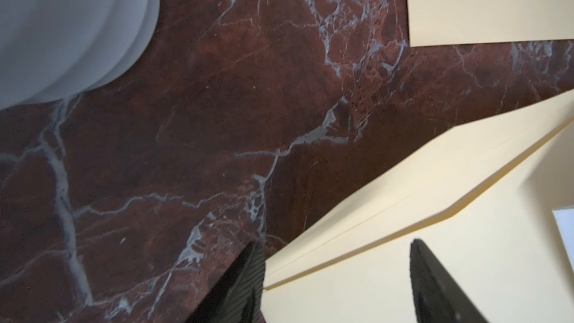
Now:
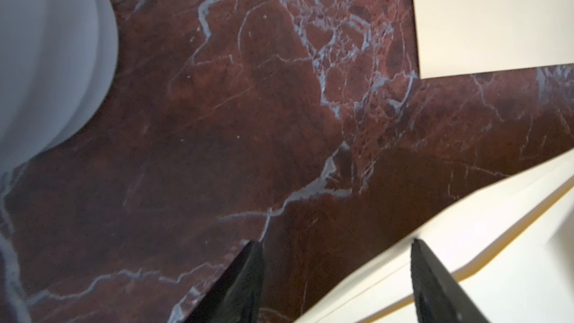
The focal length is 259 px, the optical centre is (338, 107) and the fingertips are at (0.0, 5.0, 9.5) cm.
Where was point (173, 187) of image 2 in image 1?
[198, 126]
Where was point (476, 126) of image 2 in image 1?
[457, 90]
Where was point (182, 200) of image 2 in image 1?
[205, 138]
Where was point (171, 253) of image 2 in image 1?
[194, 182]
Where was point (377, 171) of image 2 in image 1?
[370, 123]
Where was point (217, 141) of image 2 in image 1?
[237, 89]
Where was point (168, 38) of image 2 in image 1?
[199, 2]
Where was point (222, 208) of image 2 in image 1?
[238, 147]
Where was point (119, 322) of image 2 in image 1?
[147, 237]
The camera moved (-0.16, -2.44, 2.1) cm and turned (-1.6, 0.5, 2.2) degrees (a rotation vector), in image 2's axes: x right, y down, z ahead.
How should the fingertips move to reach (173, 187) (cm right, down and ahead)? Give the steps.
Match in image 1: (198, 126)
Lens distortion: small
Without the rotation = (198, 126) rotated by (1.6, -0.5, -2.2) degrees = (196, 124)
Shift in y = 124 - 187 = -63 px
Pixels from centre = 124 - 107 = 17 px
Depth = (focal length × move down - pixels from centre × move ahead) / shift = (259 × (-2.44) - 17 × 2.1) / (-63) = (-631.96 - 35.7) / (-63) = -667.66 / (-63) = 10.6 cm
Right of the camera ≈ -6.8 cm
Down from the camera ≈ 3.1 cm
From the fingertips = (right, down, depth) - fingertips = (-6.8, 3.1, 10.6) - (0.0, 5.0, 9.5) = (-6.8, -1.9, 1.1) cm
Would closing now pinch that exact spot? no
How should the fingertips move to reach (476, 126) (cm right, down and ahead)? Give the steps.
Match in image 1: (457, 90)
Lens distortion: small, but non-square pixels can throw off triangulation
Estimated depth ≈ 12.6 cm
Right of the camera = (x - centre x) × depth / focal length = (476 - 338) × 12.6 / 259 = 6.7 cm
Down from the camera = (y - centre y) × depth / focal length = (126 - 107) × 12.6 / 259 = 0.9 cm
From the fingertips = (right, down, depth) - fingertips = (6.7, 0.9, 12.6) - (0.0, 5.0, 9.5) = (6.7, -4.1, 3.1) cm
Would closing now pinch that exact spot? no
